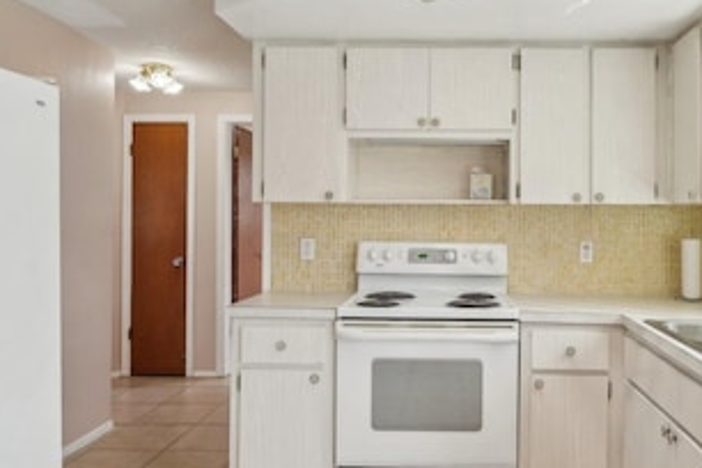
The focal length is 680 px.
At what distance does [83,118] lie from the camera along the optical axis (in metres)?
3.88

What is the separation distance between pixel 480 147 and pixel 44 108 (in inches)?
75.6

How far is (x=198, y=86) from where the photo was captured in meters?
5.14

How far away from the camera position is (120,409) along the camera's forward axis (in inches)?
184

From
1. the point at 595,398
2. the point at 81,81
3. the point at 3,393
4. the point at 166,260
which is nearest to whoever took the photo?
the point at 3,393

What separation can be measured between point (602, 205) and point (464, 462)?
136cm

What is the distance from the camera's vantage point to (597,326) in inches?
102

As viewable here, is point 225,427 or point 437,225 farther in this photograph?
point 225,427

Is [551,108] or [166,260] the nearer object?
[551,108]

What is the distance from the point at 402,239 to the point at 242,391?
40.8 inches

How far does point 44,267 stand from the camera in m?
2.21

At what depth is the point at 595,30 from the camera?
2.79 meters

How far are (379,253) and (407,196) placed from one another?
32 cm

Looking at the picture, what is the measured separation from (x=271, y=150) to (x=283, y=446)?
1.29 m

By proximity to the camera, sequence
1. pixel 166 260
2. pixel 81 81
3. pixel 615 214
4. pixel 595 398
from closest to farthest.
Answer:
pixel 595 398
pixel 615 214
pixel 81 81
pixel 166 260

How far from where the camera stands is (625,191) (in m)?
2.94

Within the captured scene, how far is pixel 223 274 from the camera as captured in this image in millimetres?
5397

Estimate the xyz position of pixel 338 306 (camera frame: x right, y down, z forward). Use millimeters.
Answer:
(-37, 300, 2868)

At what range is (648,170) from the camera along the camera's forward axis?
292 centimetres

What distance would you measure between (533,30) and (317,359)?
1672 mm

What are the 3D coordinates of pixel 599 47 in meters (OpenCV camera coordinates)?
(1.14, -0.86, 2.94)

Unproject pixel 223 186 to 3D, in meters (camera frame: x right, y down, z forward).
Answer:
(-0.94, -0.37, 5.40)
